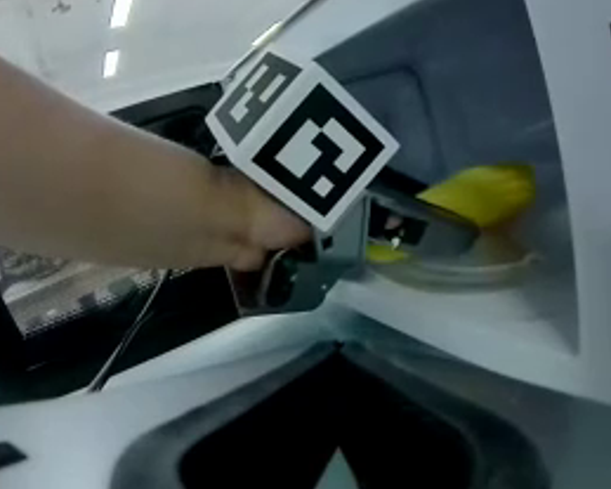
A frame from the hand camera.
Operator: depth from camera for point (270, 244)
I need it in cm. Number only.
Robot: 22.2
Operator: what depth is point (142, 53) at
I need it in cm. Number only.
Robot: 449.7
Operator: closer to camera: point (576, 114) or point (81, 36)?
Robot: point (576, 114)
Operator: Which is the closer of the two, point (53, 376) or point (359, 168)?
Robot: point (359, 168)
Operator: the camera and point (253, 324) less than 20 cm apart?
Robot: no
